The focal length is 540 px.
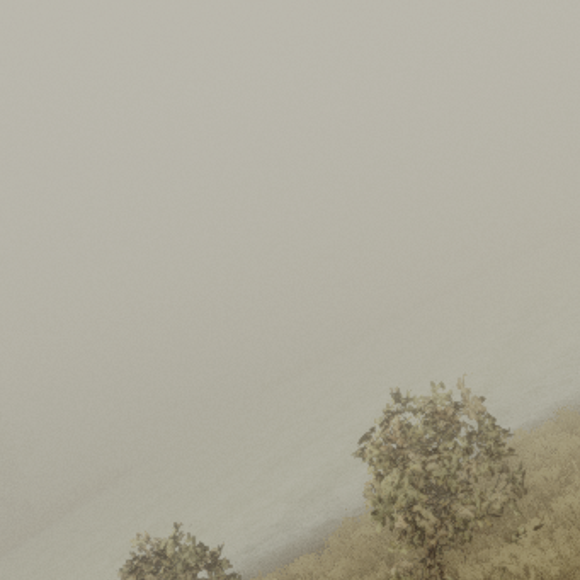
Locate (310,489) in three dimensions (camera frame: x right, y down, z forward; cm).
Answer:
(76, 680, 1829)

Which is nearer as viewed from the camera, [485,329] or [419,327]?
[485,329]

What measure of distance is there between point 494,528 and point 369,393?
22939 mm

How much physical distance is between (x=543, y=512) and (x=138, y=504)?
3099 centimetres

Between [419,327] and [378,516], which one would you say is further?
[419,327]

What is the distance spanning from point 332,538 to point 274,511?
25.4ft

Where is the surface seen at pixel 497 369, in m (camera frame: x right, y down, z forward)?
(8.24, 3.20, 20.80)

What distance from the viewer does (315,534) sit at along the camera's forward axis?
1368 centimetres

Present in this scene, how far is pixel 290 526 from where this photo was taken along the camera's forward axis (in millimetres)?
15471

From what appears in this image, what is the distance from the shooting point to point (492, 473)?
339 inches

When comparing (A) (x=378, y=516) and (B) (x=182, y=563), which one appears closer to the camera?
(A) (x=378, y=516)

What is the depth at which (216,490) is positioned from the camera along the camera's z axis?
88.0 ft

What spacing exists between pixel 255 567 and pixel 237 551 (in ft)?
7.46

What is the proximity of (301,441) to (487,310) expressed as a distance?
19.2 meters

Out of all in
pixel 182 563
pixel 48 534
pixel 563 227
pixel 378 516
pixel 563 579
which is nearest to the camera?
pixel 563 579

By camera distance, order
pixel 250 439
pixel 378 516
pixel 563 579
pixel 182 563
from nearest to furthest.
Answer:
pixel 563 579, pixel 378 516, pixel 182 563, pixel 250 439

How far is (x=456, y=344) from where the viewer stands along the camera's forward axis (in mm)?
32474
